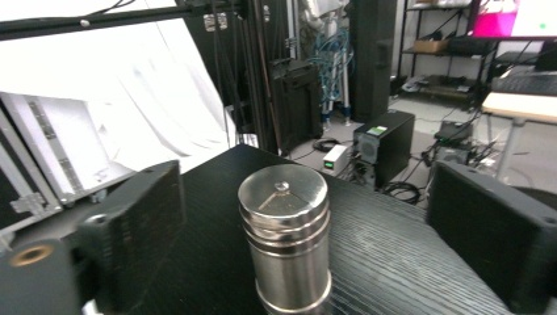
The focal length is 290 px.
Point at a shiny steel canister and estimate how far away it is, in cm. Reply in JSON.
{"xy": [283, 192], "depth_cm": 12.9}
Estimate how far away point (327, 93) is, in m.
2.235
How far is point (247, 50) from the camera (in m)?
1.273
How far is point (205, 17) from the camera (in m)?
1.765
